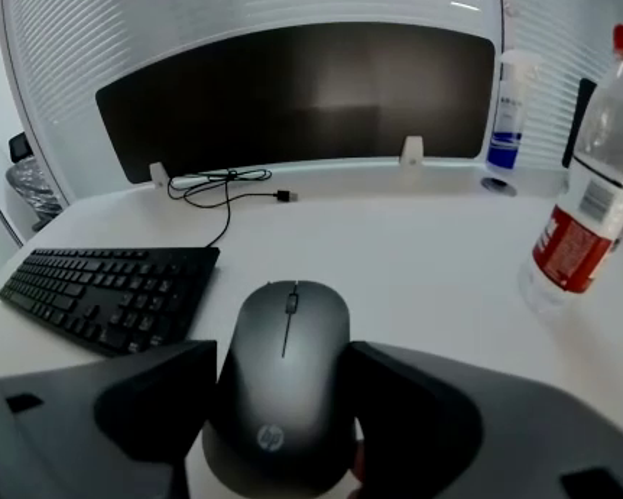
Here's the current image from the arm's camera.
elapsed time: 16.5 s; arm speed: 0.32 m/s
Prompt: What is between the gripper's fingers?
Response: A computer mouse

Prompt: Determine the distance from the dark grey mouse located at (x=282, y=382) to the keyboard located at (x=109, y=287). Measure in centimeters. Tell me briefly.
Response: Best guess: 21.3 centimeters.

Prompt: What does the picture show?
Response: A gripper holds a dark HP computer mouse over a white desk with a black keyboard, a coiled USB cable, a spray bottle and a plastic bottle with a red label.

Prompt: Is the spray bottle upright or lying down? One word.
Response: Upright

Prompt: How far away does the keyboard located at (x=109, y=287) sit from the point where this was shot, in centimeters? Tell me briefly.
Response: It's 16.6 centimeters away.

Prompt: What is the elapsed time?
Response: 16.5 s

